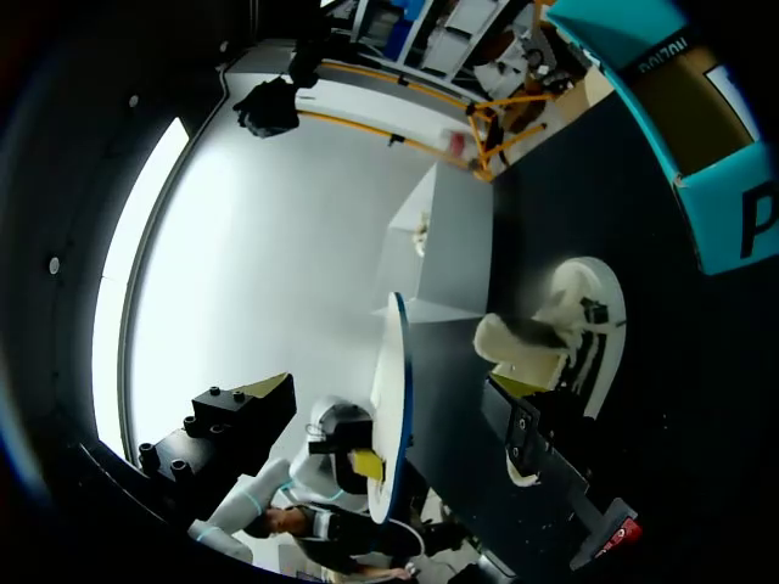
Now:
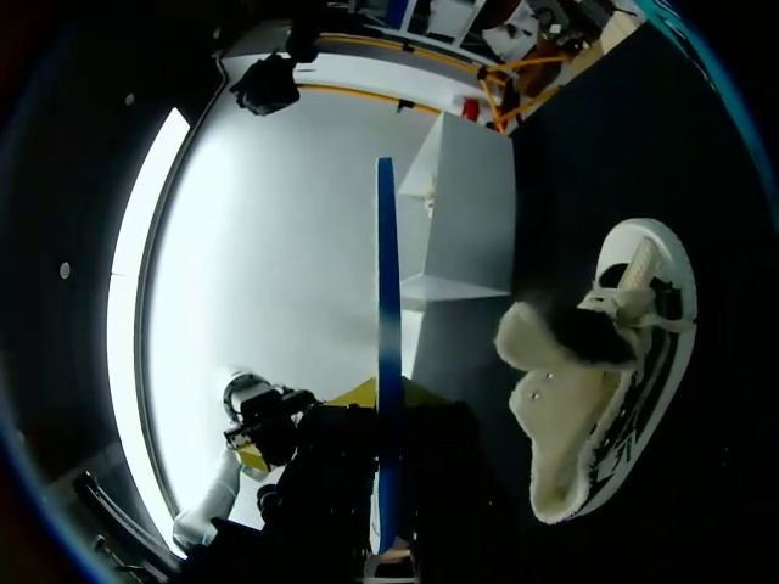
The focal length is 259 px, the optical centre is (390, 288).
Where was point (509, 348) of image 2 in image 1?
[483, 346]
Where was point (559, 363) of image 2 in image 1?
[519, 355]
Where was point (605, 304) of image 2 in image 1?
[548, 316]
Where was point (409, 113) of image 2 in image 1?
[399, 148]
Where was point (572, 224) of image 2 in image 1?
[535, 261]
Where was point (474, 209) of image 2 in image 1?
[458, 248]
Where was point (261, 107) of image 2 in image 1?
[261, 129]
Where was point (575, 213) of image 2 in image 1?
[537, 253]
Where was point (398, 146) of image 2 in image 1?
[388, 180]
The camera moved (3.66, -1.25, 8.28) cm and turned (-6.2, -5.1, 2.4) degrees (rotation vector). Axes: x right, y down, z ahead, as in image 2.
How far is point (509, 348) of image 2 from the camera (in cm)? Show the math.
In image 1: (483, 346)
Lens distortion: too large to triangulate
Estimated depth: about 14.6 cm
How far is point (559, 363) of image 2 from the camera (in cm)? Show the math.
In image 1: (519, 355)
Lens distortion: too large to triangulate
Estimated depth: about 14.3 cm
